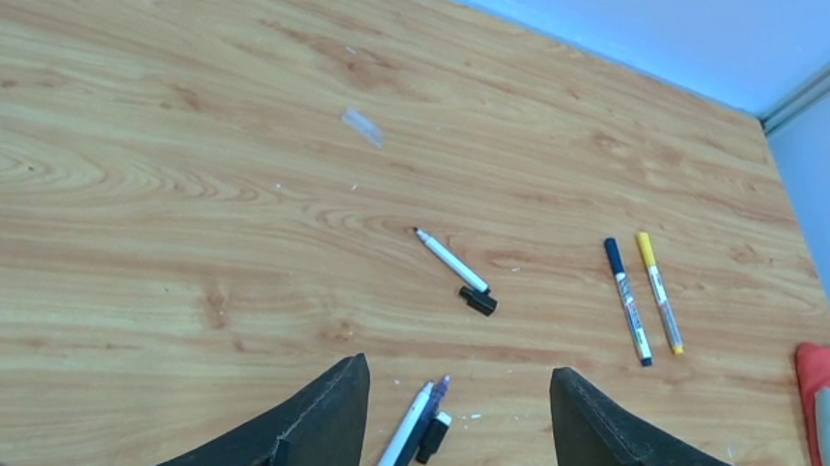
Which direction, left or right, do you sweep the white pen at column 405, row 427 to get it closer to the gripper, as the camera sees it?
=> right
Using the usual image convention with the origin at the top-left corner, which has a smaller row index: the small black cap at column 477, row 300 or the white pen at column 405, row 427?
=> the small black cap
